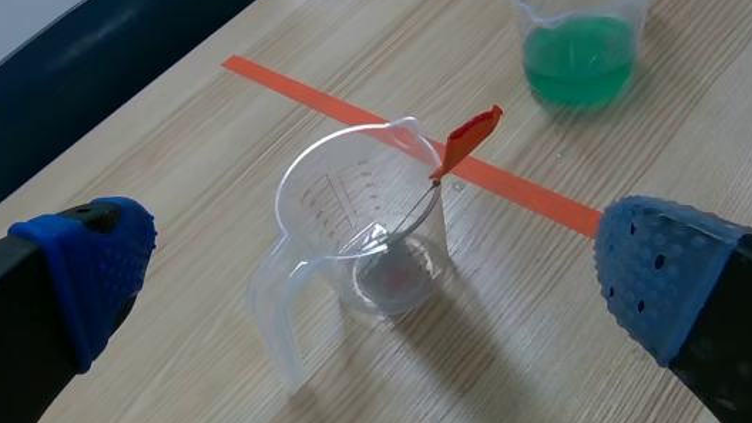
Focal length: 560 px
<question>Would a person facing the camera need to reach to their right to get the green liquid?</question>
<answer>no</answer>
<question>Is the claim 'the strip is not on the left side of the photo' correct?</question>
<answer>yes</answer>
